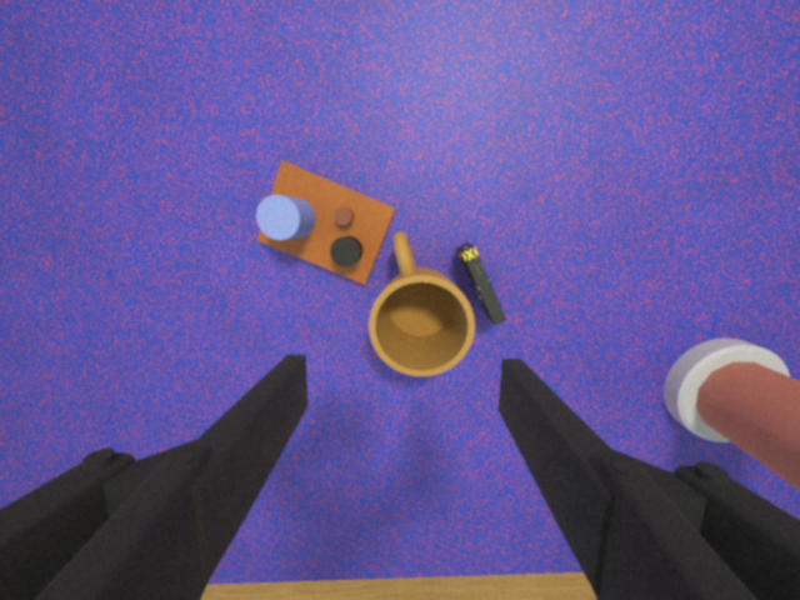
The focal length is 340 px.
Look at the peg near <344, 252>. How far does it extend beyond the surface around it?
2 centimetres.
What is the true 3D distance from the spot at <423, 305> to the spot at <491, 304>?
6 centimetres.
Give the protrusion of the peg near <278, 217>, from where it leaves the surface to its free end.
4 centimetres.
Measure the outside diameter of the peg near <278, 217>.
3 centimetres.
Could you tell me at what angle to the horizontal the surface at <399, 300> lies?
0°.
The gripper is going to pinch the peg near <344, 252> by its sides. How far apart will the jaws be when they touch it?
2 centimetres.
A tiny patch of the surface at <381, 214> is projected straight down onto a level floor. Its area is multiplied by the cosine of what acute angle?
0°.
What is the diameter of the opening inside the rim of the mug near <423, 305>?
6 centimetres.
